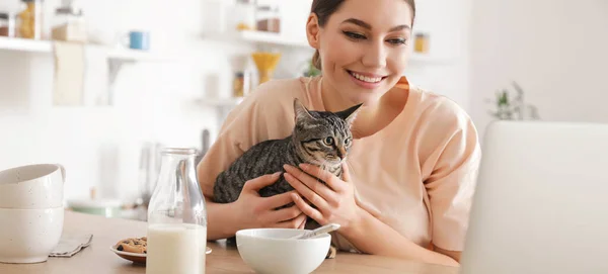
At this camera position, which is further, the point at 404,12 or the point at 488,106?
the point at 488,106

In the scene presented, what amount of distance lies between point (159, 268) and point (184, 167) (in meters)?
0.15

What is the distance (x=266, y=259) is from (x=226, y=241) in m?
0.42

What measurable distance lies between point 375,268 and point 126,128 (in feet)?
7.30

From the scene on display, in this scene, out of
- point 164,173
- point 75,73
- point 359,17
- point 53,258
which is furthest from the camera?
point 75,73

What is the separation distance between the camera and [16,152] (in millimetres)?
2896

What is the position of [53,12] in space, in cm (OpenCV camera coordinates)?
(-98, -49, 292)

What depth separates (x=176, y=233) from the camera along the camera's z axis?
40.9 inches

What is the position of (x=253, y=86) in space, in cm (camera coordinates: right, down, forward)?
(-24, -25, 362)

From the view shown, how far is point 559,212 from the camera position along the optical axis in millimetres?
728

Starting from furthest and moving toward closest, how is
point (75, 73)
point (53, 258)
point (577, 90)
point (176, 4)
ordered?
point (577, 90), point (176, 4), point (75, 73), point (53, 258)

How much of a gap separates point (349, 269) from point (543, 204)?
55cm

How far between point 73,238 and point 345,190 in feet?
1.73

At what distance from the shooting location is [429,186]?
1.55m

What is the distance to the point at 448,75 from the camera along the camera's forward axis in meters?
4.77

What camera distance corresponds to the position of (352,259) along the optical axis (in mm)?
1353

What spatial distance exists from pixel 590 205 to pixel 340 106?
0.95 m

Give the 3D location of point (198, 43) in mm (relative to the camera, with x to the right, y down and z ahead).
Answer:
(-495, -436, 3498)

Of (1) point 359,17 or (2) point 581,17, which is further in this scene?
(2) point 581,17

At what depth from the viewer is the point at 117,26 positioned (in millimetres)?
3166

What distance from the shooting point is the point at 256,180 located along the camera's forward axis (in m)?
1.41

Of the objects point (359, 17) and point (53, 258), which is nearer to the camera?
point (53, 258)

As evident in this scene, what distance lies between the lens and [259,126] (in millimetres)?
1618
